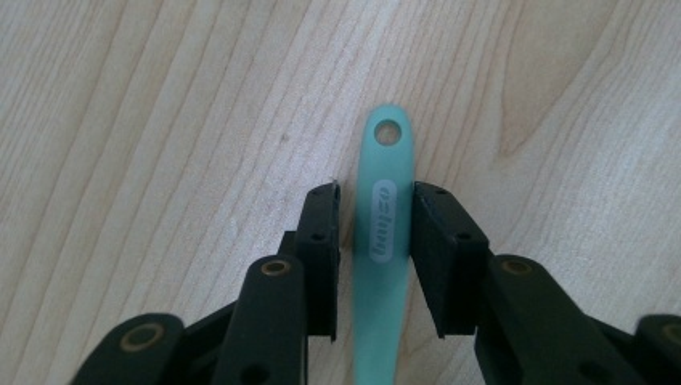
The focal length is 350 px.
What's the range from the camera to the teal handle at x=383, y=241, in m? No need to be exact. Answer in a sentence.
It's about 0.10 m away.
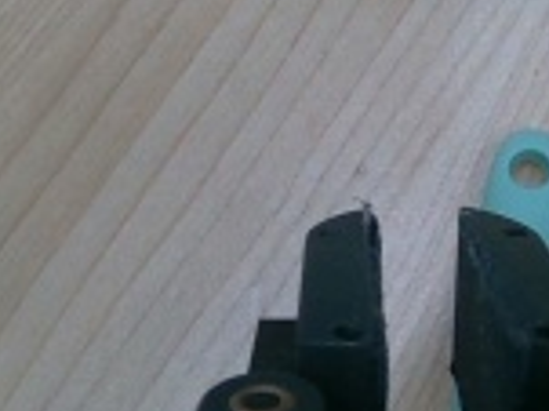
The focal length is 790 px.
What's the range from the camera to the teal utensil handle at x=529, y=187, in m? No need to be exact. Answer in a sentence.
It's about 0.15 m away.
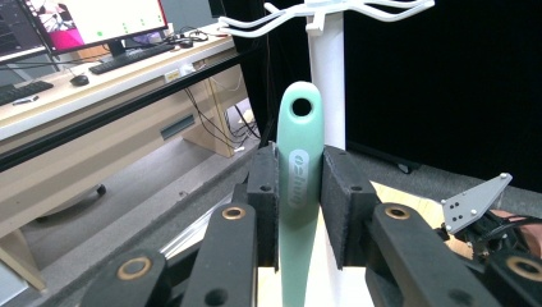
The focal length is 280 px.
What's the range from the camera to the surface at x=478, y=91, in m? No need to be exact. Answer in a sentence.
It's about 1.07 m away.
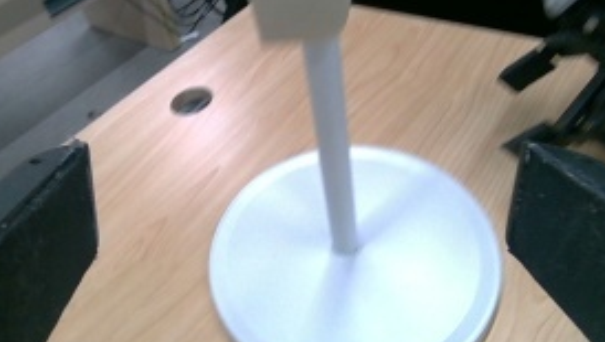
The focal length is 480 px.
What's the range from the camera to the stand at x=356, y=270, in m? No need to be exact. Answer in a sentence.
It's about 0.35 m away.
